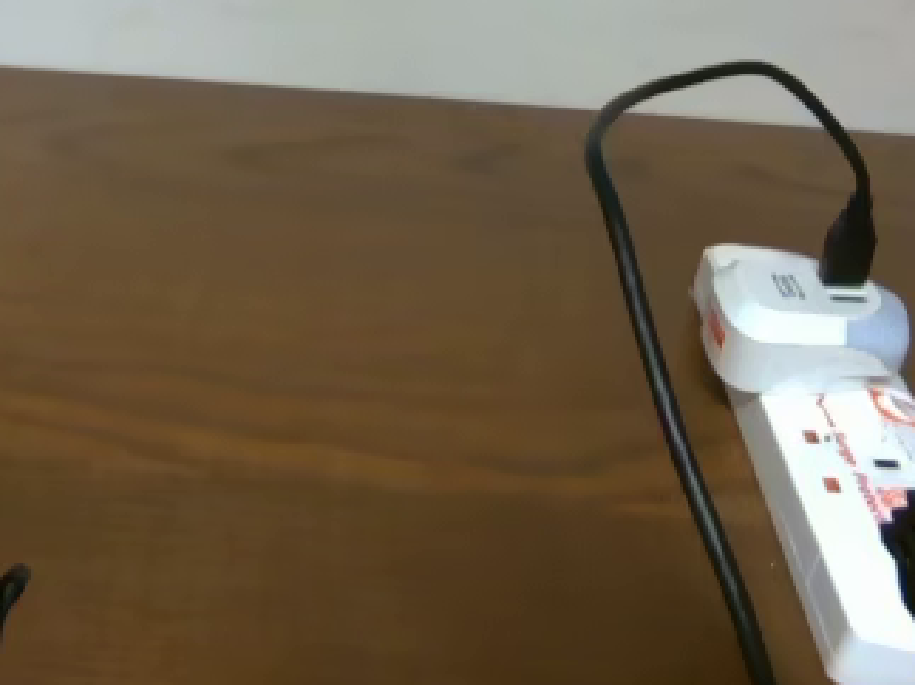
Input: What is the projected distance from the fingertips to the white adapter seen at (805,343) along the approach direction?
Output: approximately 21.2 centimetres
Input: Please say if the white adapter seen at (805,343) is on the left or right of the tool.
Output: right
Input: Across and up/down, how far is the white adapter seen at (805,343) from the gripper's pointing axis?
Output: right 13.6 centimetres, down 10.2 centimetres
